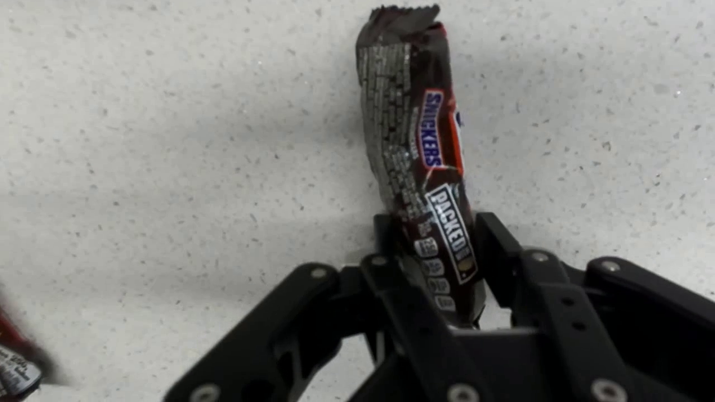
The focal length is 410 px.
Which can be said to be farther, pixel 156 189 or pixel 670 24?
pixel 156 189

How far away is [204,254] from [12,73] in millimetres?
109

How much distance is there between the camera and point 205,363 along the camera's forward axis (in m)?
0.087

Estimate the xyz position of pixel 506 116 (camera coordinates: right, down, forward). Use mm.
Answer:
(55, -32, 154)

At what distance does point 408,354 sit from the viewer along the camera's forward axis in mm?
81

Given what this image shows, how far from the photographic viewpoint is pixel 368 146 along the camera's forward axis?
5.72 inches

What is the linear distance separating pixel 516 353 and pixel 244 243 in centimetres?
13.5

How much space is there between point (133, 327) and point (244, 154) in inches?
4.91

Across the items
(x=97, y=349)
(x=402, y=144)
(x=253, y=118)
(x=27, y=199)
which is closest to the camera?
(x=402, y=144)

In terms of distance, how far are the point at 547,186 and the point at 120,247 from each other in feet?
0.651

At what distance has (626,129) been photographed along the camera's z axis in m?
0.151

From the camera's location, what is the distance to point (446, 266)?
0.465ft

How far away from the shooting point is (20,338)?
21.9cm

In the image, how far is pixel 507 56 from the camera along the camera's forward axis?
0.480 ft

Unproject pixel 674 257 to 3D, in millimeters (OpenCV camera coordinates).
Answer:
(128, 23, 167)

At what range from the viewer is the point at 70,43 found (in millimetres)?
164

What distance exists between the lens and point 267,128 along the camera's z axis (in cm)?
16.8

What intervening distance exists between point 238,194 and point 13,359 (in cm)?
14.5

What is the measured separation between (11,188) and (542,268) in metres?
0.234

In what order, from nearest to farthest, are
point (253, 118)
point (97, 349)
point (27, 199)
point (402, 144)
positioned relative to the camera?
point (402, 144) → point (253, 118) → point (27, 199) → point (97, 349)

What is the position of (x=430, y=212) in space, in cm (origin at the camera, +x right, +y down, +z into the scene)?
(2.3, 0.4, 13.7)

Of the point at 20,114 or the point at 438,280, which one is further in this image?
the point at 20,114
